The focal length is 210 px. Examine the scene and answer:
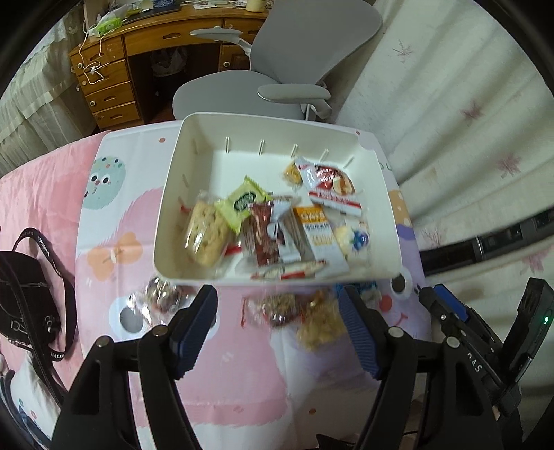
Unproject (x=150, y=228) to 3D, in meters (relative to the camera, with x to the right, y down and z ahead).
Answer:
(-0.194, -0.009, 0.289)

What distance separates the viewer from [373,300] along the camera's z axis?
30.6cm

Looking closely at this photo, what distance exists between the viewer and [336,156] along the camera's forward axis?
14.97 inches

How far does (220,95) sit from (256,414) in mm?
935

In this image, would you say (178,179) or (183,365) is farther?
(178,179)

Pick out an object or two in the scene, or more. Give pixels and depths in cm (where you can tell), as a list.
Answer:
- wooden desk (138,62)
- black bag (27,290)
- green packet (244,204): 26.2 cm
- white plastic bin (277,125): 30.5 cm
- red-and-white packet (329,187): 31.8 cm
- grey office chair (277,76): 68.5 cm

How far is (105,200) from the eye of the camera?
11.13 inches

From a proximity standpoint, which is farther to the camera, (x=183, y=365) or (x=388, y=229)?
(x=388, y=229)

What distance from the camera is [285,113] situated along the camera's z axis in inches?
27.40

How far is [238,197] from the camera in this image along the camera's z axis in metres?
0.26

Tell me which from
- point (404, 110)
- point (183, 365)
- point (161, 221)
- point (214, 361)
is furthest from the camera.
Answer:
point (404, 110)

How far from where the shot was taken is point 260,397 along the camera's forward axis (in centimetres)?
24.5

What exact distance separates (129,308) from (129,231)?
0.12 metres

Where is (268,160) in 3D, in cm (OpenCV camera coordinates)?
(-1.3, -13.4, 36.8)

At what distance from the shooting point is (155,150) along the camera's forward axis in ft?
1.09

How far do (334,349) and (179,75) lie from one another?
164.3 cm

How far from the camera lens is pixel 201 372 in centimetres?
24.1

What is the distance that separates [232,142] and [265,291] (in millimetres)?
249
